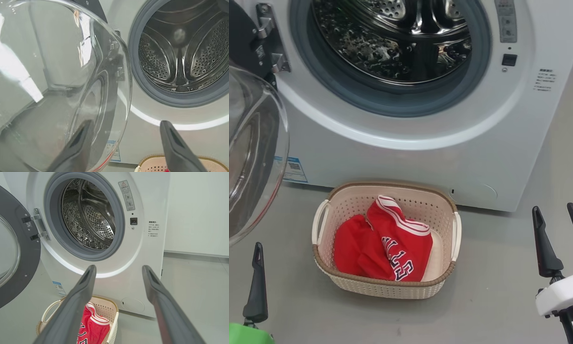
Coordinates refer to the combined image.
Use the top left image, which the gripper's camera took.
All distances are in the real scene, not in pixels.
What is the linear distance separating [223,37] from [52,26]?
0.67 metres

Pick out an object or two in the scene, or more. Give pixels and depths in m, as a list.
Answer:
- door (14,80): 0.183 m

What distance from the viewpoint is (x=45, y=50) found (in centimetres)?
20.9

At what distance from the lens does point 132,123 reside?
536mm

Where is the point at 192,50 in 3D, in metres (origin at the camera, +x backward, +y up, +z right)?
(-0.711, 0.154, 0.334)

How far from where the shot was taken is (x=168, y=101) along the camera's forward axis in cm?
48.2

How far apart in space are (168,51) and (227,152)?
0.47 meters

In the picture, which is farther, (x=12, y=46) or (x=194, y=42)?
(x=194, y=42)

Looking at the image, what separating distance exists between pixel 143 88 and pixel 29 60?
1.139 ft

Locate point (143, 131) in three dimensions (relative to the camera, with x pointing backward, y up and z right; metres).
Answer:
(-0.539, -0.151, 0.096)

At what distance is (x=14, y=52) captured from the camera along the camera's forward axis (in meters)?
0.18

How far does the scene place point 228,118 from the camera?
0.44 meters

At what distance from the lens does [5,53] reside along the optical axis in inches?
7.05

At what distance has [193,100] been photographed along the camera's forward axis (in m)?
0.46

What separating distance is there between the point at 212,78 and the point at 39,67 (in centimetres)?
47.3

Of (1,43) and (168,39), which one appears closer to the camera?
(1,43)

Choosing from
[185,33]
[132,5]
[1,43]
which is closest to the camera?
[1,43]

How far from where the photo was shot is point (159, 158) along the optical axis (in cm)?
49.9
